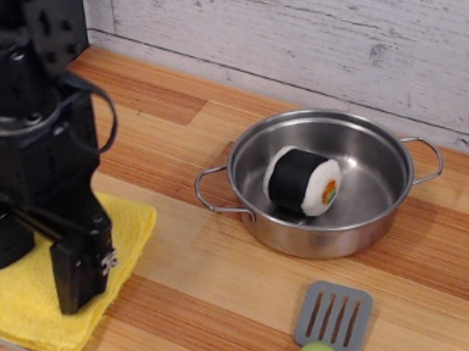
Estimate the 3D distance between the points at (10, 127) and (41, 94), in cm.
2.0
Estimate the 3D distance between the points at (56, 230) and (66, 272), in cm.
2.2
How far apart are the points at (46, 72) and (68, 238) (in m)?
0.082
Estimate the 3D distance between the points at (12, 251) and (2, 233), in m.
0.016
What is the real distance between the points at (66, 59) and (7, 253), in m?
0.129
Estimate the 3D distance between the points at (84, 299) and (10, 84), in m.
0.125
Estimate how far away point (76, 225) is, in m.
0.395
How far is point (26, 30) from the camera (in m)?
0.366
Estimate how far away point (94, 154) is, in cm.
42.3
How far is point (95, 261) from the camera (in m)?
0.406
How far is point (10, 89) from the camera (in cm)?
36.6
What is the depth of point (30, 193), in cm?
40.0
